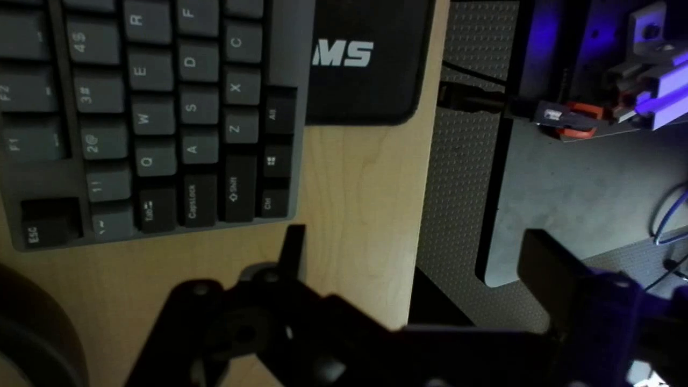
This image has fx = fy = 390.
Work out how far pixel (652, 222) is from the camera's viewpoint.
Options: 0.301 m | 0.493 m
0.493 m
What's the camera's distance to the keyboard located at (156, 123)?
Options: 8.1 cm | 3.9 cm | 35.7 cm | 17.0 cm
17.0 cm
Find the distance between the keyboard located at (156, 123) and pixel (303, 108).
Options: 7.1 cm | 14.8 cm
7.1 cm
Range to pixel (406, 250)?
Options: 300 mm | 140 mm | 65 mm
300 mm
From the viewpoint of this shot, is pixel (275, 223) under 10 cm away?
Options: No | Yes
No
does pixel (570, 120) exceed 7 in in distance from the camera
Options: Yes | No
Yes
